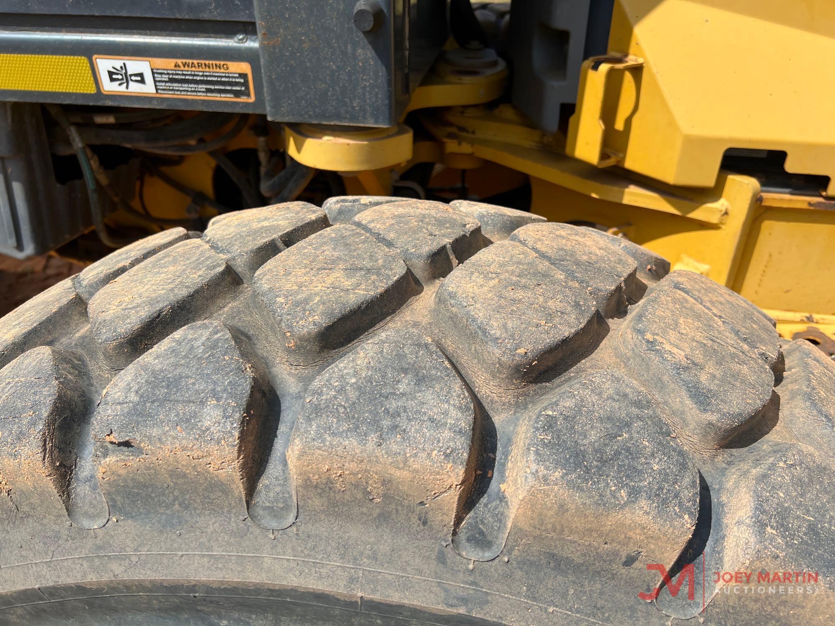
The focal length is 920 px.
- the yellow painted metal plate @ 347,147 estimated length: 18 cm.
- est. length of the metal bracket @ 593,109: 15 cm.
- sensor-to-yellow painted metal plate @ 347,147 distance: 129 cm.
